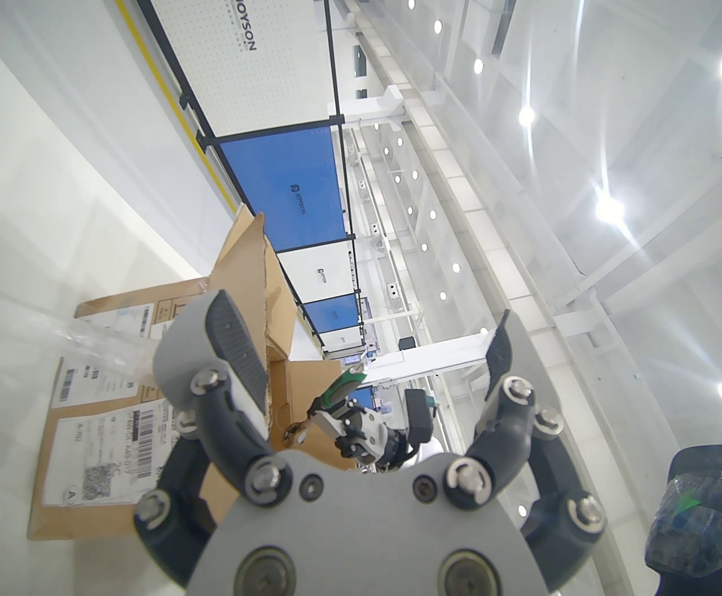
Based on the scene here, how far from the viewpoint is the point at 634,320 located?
364.8 centimetres

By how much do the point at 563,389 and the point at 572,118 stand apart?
169.65 inches

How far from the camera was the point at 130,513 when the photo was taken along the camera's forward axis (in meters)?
0.196

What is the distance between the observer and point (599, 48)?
10.497 feet

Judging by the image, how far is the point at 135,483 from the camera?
0.676 ft

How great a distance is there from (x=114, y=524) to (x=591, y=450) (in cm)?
580.9

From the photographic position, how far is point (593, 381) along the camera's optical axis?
4287 mm

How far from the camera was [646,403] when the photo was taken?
360.2cm

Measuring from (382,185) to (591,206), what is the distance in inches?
213.44

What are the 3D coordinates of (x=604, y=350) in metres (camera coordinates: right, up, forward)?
(3.737, -0.840, 4.110)

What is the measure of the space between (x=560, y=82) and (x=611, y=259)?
2.841 meters

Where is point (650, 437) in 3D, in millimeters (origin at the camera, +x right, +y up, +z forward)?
(4145, -2064, 3590)

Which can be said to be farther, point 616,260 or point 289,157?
point 616,260

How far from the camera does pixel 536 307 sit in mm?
4991

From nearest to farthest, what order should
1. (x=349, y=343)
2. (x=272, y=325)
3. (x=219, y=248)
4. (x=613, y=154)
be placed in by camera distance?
(x=272, y=325) < (x=219, y=248) < (x=613, y=154) < (x=349, y=343)

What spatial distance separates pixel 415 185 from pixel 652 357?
250.70 inches

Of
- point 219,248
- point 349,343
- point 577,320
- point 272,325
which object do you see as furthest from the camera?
point 349,343

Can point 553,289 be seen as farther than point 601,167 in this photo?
Yes

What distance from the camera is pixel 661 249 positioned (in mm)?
3179

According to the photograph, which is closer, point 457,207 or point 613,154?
point 613,154

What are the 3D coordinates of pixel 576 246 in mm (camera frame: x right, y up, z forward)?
(3390, 843, 4284)

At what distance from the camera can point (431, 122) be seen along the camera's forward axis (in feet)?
22.168

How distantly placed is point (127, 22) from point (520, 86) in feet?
18.551
